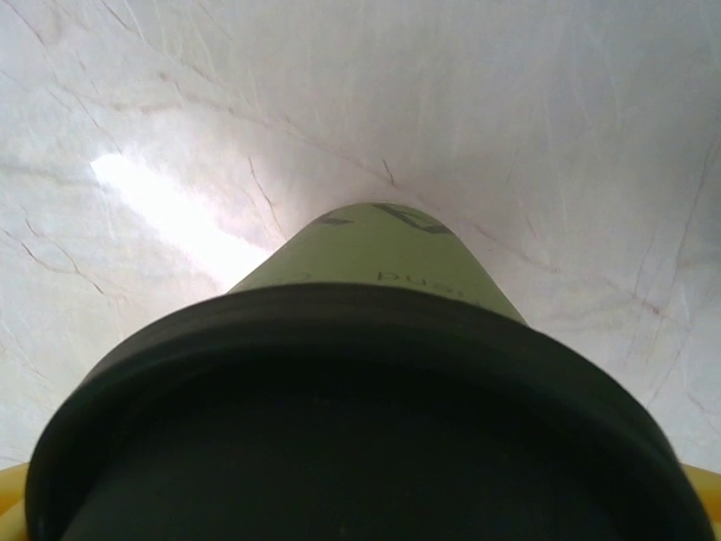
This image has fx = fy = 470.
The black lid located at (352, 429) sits 5.5cm from the gripper's fingertips.
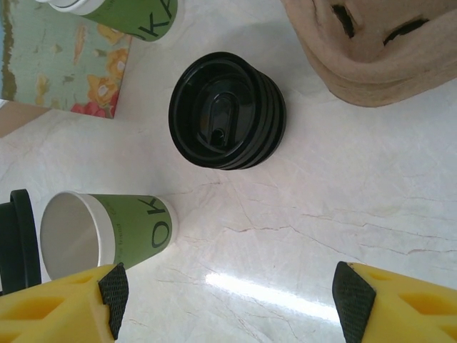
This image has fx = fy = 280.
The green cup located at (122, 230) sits 17.8cm from the gripper's fingertips.
